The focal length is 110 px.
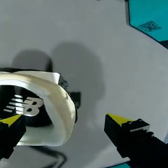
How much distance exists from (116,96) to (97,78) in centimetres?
6.0

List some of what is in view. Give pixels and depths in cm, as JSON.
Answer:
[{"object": "dark insole", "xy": [23, 107], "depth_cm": 13.9}]

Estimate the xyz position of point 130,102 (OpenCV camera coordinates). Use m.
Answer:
(0.113, 0.045, 0.252)

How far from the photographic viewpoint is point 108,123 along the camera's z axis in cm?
10.2

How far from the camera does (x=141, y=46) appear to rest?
0.247m

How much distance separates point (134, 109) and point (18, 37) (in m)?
0.302

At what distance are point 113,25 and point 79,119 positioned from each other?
0.210m

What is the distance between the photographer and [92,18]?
19.8cm

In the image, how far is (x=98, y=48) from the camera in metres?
0.209

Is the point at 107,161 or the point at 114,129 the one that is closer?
the point at 114,129

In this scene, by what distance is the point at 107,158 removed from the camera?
0.852ft

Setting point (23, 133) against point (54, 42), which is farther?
point (54, 42)

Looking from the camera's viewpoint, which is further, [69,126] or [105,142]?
[105,142]

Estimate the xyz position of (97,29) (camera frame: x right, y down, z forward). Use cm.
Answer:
(3.1, -10.8, 20.4)

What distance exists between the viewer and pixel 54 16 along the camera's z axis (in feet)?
0.572

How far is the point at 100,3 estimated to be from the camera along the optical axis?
20.0 centimetres

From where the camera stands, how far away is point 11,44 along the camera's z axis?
15.6 cm

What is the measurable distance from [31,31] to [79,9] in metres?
0.104
